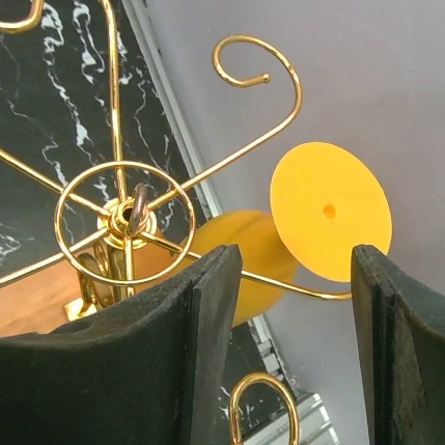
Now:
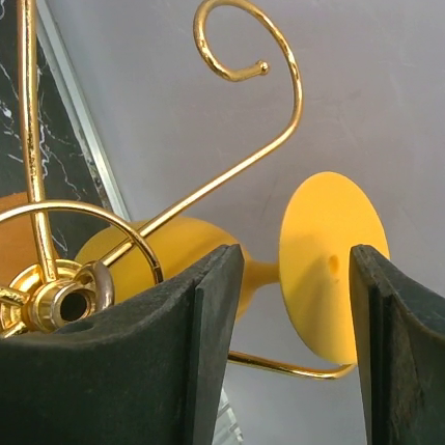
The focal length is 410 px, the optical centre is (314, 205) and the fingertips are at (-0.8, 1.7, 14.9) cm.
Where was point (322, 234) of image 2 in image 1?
[314, 187]
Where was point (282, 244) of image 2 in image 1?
[273, 201]
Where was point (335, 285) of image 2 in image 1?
[332, 226]
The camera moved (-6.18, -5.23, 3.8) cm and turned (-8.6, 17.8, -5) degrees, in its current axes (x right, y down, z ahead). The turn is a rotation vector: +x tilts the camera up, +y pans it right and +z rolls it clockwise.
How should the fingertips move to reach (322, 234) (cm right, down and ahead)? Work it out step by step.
Match in image 1: (314, 187)
Lens distortion: small
Without the rotation = (314, 187) rotated by (8.6, -17.8, 5) degrees = (186, 116)
Shift in x = 186 - 322 = -136 px
Pixels from centre = 186 - 314 = -128 px
Depth = (focal length * move right - pixels from centre * move ahead) / shift = (410 * (-6.18) - (-128) * 3.8) / (-136) = (-2533.8 - (-486.4)) / (-136) = -2047.4 / (-136) = 15.1 cm
Right of the camera = (x - centre x) * depth / focal length = (322 - 314) * 15.1 / 410 = 0.3 cm
Down from the camera = (y - centre y) * depth / focal length = (234 - 205) * 15.1 / 410 = 1.1 cm
From the fingertips = (right, down, depth) - fingertips = (0.3, 1.1, 15.1) - (-0.8, 1.7, 14.9) = (1.1, -0.6, 0.2) cm
Between the fingers? yes
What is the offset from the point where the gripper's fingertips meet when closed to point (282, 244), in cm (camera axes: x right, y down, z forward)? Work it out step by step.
Match in image 1: (273, 201)
Lens distortion: small
Without the rotation = (273, 201) rotated by (8.6, -17.8, 5) degrees = (137, 125)
Shift in x = 137 - 282 = -145 px
Pixels from centre = 137 - 314 = -177 px
Depth = (focal length * move right - pixels from centre * move ahead) / shift = (410 * (-6.18) - (-177) * 3.8) / (-145) = (-2533.8 - (-672.6)) / (-145) = -1861.2 / (-145) = 12.8 cm
Right of the camera = (x - centre x) * depth / focal length = (282 - 314) * 12.8 / 410 = -1.0 cm
Down from the camera = (y - centre y) * depth / focal length = (244 - 205) * 12.8 / 410 = 1.2 cm
From the fingertips = (right, down, depth) - fingertips = (-1.0, 1.2, 12.8) - (-0.8, 1.7, 14.9) = (-0.2, -0.5, -2.1) cm
Between the fingers? no
